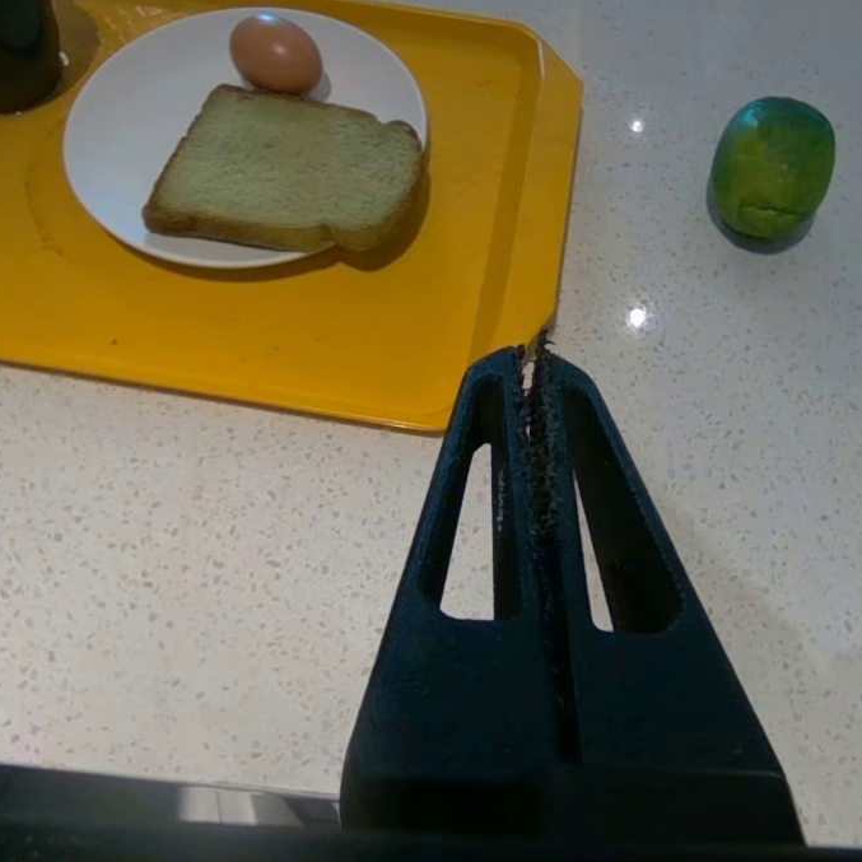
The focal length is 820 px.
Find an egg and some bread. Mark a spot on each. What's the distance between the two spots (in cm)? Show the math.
Egg: at (274, 49), depth ~ 46.3 cm
Bread: at (292, 176), depth ~ 43.1 cm
Difference in the image plane ~ 8.5 cm
Depth difference = 46.3 - 43.1 = 3.2 cm
Distance = sqrt(difference in the image plane**2 + depth difference**2) = sqrt(8.5**2 + 3.2**2) = 9.1 cm
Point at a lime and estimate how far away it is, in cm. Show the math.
Position in the image: (778, 144)
Edge pixels: (751, 236), (793, 100)
Size in pixels = sqrt((793 - 751)**2 + (236 - 100)**2) = 142 px
Physical size ~ 7.3 cm
Distance = focal length * physical size / size in pixels = 820 * 7.3 / 142 = 42.2 cm
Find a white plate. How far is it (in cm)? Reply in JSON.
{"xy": [139, 102], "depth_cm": 47.6}
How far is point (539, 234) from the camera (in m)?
0.42
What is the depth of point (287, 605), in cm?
35.9
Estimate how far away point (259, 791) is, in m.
0.33
